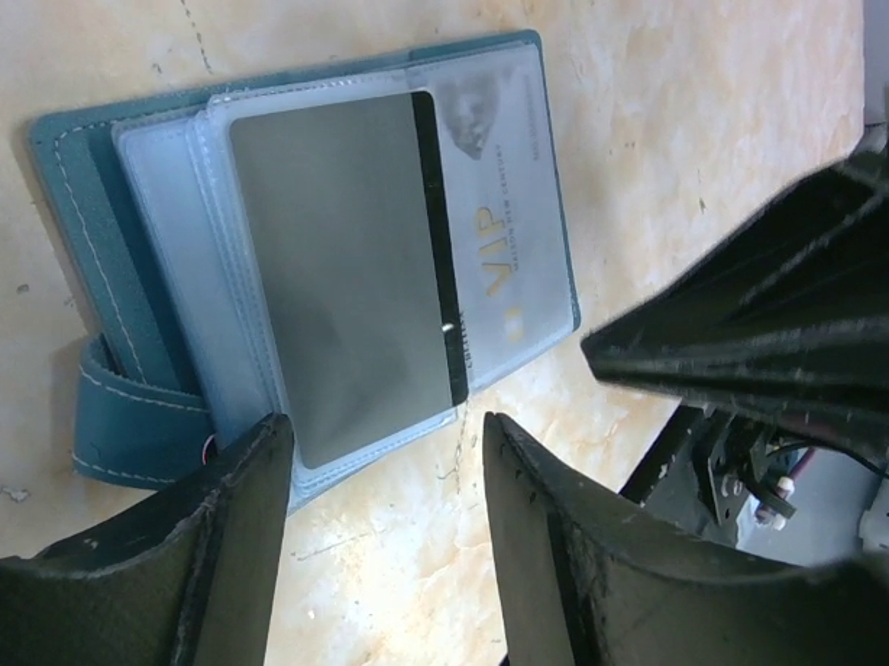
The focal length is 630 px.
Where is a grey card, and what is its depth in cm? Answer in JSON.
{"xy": [326, 158], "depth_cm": 14.2}
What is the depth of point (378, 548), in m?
0.191
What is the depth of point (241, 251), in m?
0.132
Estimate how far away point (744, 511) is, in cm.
39.6
